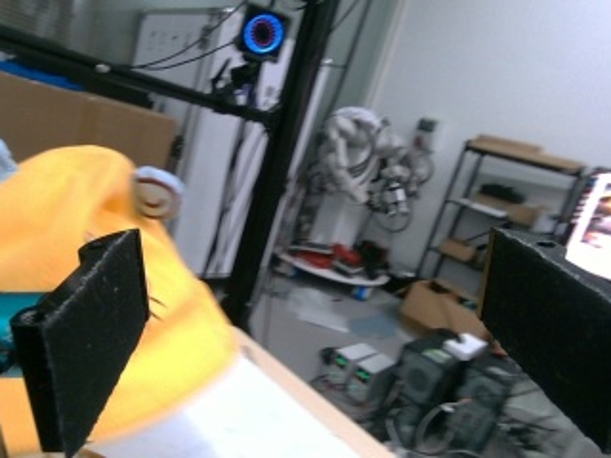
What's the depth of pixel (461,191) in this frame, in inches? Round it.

About 134 in.

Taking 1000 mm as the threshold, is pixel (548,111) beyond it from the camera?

Yes

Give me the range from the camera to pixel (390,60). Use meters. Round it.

3.79 m from the camera.

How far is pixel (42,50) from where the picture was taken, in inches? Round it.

Depth: 34 in.

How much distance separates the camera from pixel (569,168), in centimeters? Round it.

It's roughly 263 cm from the lens.

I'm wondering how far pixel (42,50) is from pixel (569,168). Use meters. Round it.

About 2.79 m.

